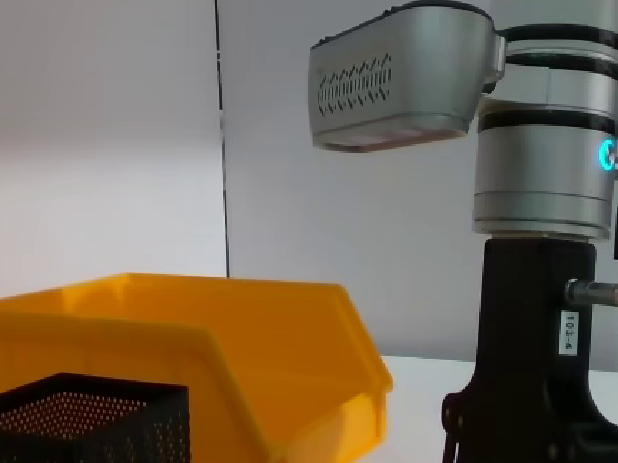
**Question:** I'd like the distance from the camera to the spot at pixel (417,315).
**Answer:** 864 mm.

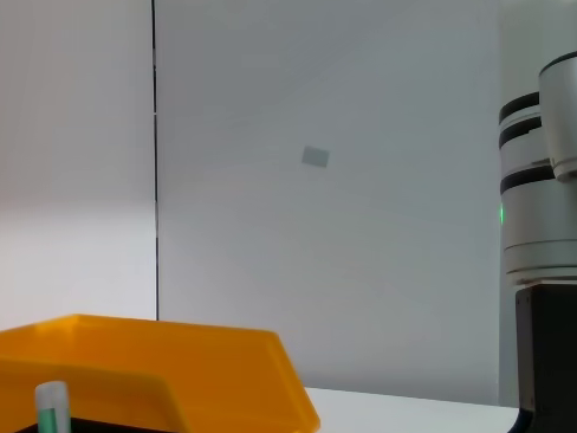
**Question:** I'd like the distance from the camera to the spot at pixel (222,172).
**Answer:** 852 mm.

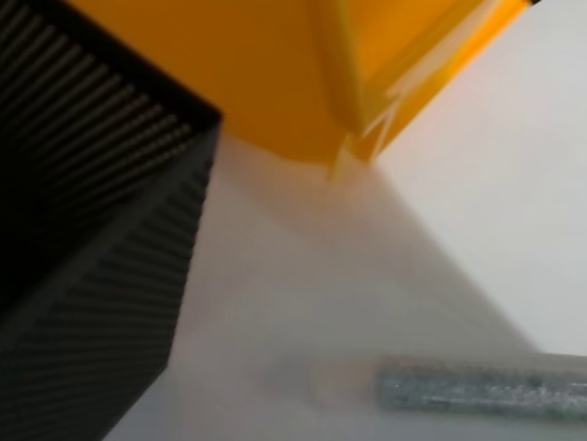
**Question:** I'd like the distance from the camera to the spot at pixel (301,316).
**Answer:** 247 mm.

